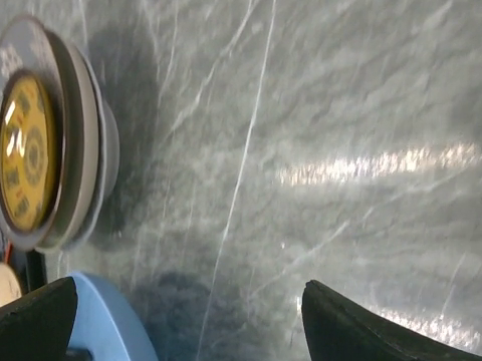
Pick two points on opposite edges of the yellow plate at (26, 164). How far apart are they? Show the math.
Actual size ≈ 14.2 cm
Edge pixels: (26, 72), (26, 231)
Size in the image = 231 - 72 = 159 px
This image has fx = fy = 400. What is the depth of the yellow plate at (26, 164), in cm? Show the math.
Depth = focal length · actual size / size in the image = 400 · 14.2 / 159 = 35.7 cm
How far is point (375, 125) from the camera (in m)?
0.20
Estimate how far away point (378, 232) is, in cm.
19.8
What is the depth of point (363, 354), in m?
0.09
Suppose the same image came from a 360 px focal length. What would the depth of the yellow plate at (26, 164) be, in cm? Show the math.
Depth = focal length · actual size / size in the image = 360 · 14.2 / 159 = 32.2 cm
